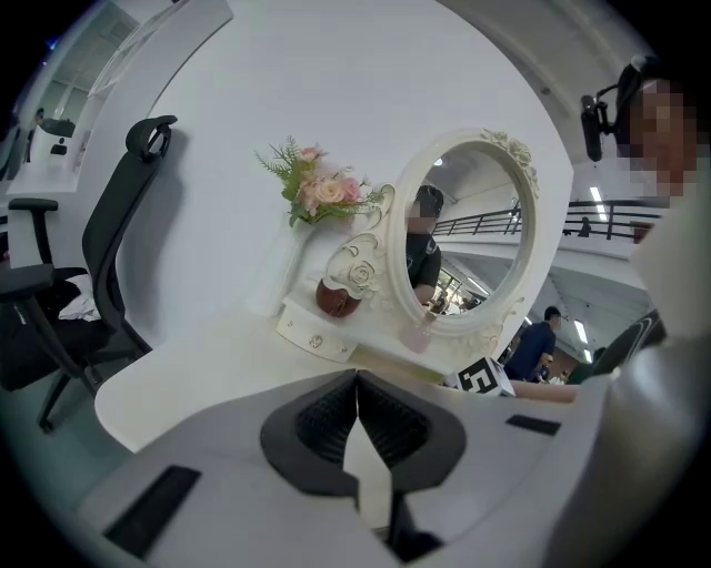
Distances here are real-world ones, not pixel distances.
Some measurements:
what is distance between pixel x=293, y=200 and pixel x=483, y=245

173.2 inches

Is pixel x=293, y=200 nearer to the point the photo was taken from than pixel x=454, y=144? True or false?

true

hey which is further back, pixel x=483, y=245 or pixel x=364, y=230

pixel x=483, y=245

Is pixel x=370, y=345 nearer than 8.9 inches to the camera or not? True or false?

false

Has pixel x=350, y=152 got more than 20 inches of space between it and the camera? True or false?

false

From this vantage point, how far off is pixel x=303, y=235?

13.4 inches

How far is it from pixel x=370, y=345 over to pixel x=350, y=152?

18.6 inches

